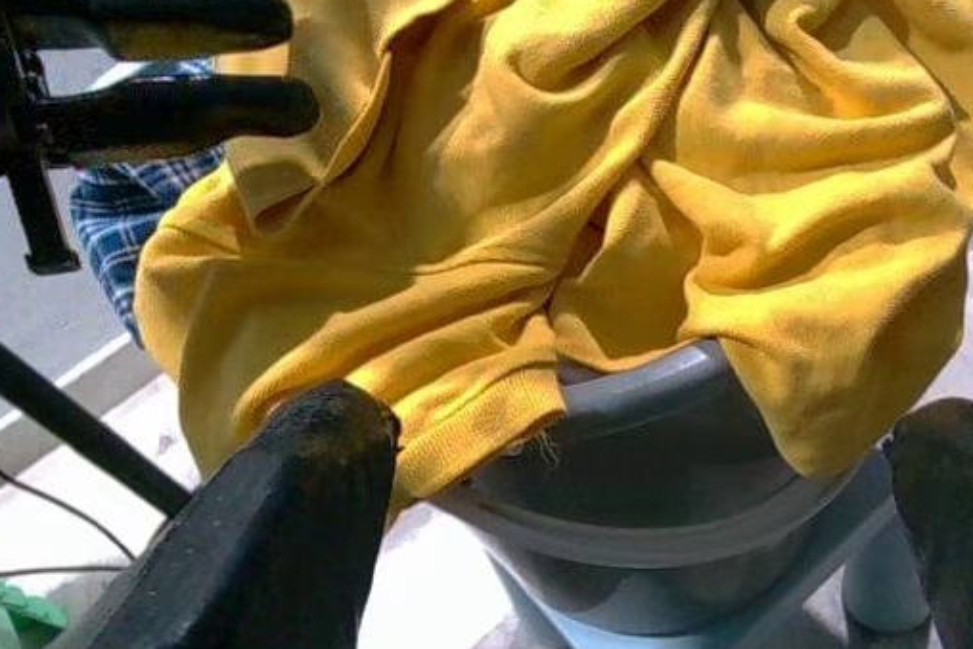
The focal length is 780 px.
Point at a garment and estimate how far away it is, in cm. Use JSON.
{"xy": [117, 201], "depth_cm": 34.0}
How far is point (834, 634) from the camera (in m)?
0.766
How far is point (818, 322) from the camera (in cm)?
23.6
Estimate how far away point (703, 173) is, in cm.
26.2
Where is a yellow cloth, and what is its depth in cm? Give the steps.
Position in the image: (598, 163)
Endpoints: (158, 232), (968, 232)
Size in pixels = 968 - 158 = 810 px
Actual size ≈ 28.1 cm
Distance = focal length · actual size / size in pixels = 780 · 28.1 / 810 = 27.1 cm
